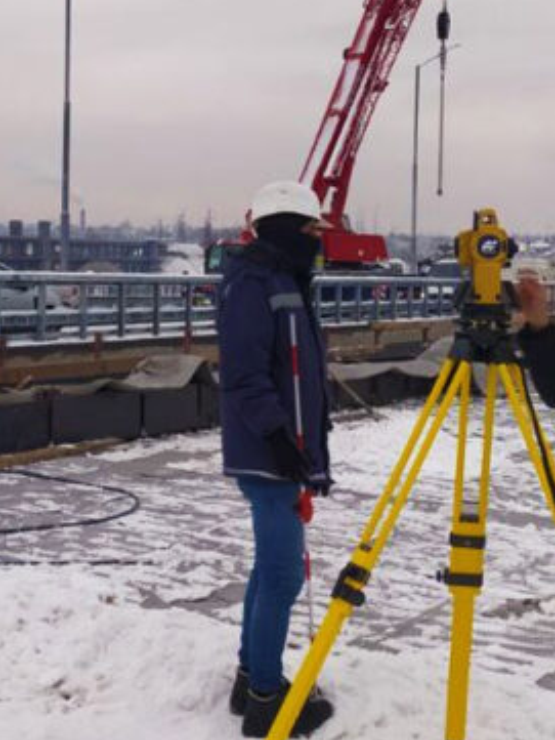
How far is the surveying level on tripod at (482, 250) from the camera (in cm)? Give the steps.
Edge pixels: (477, 209), (498, 305)
Actual size ~ 31.6 cm
Size in the image = sqrt((498 - 477)**2 + (305 - 209)**2) = 98 px
Focal length ~ 1250 px
Distance from the camera = focal length * actual size / size in the image = 1250 * 31.6 / 98 = 403.1 cm
